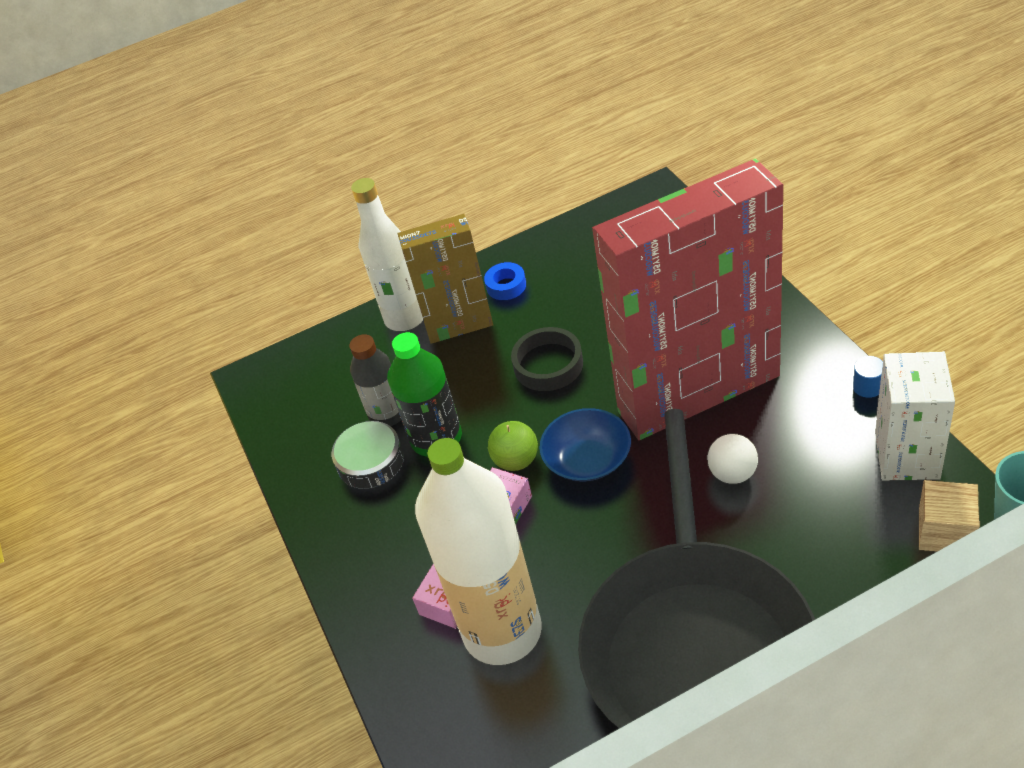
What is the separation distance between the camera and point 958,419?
6.895ft

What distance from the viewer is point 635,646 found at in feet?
3.97

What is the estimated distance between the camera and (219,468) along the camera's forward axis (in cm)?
230.9

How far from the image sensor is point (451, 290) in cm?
150.7

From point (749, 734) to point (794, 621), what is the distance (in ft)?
1.90

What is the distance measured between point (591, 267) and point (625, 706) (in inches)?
26.20

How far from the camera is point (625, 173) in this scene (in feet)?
8.96

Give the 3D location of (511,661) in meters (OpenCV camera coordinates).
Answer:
(-0.001, 0.294, 1.222)

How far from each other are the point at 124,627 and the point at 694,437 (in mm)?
1218

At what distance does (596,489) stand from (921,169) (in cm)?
158.3

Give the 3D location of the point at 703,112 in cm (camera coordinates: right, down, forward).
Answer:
(47.2, -67.0, 284.1)

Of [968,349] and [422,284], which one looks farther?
[968,349]

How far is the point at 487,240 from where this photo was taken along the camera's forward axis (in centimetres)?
264.7

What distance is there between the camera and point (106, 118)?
326.7cm

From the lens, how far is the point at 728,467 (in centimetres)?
129.5

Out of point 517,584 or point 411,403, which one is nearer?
point 517,584

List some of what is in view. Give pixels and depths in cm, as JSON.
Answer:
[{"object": "pan", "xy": [680, 610], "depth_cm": 122.9}]

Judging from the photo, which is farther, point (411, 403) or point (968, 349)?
point (968, 349)
